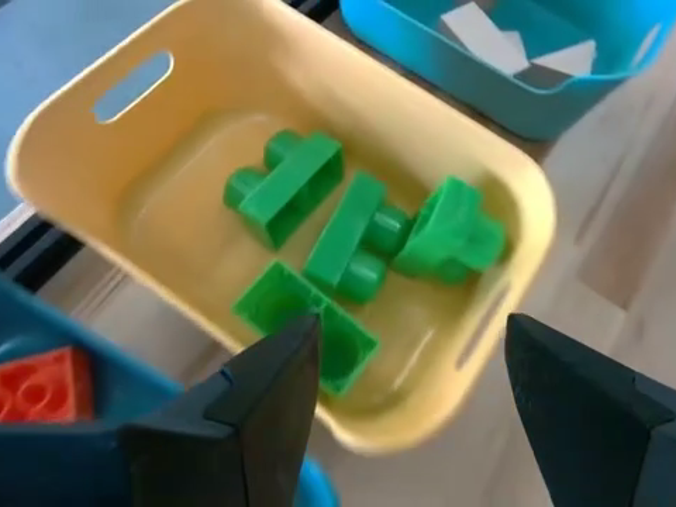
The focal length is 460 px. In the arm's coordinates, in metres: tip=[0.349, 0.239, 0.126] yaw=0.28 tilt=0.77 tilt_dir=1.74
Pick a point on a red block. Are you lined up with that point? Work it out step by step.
Red block: at (10, 387)
Going straight down, the gripper lands at: (372, 402)
Offset right in the image ≈ -0.162 m
Offset up in the image ≈ 0.001 m
Image right, in the arm's axes = (cos(yaw), sin(yaw)) = (cos(0.28), sin(0.28)) = (0.961, 0.276)
Image up, in the arm's axes = (-sin(yaw), cos(yaw)) = (-0.276, 0.961)
Move = offset right × image right + offset up × image up = -0.162 × (0.961, 0.276) + 0.001 × (-0.276, 0.961) = (-0.156, -0.044) m
New position = tip + move = (0.349, 0.239) + (-0.156, -0.044) = (0.193, 0.195) m
Length of the move = √((-0.156)² + (-0.044)²) = 0.162 m
Lined up (within 0.02 m)? 0.162 ≥ 0.02, so no
